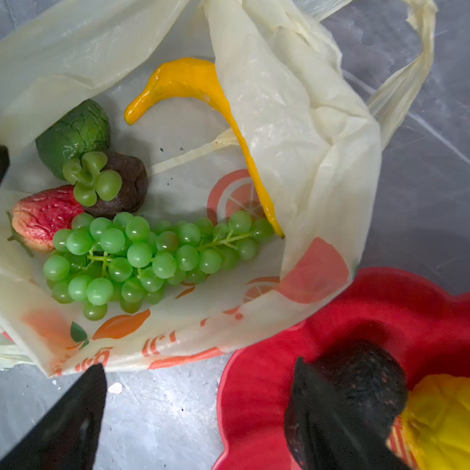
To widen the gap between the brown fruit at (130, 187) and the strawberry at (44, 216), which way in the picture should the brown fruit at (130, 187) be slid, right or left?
Right.
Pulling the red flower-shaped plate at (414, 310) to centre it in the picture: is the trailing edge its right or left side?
Right.
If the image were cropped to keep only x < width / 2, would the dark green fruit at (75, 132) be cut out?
No.
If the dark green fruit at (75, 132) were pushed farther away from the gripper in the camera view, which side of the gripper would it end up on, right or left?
Left.
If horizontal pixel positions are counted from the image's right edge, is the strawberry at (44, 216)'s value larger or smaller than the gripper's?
Larger.
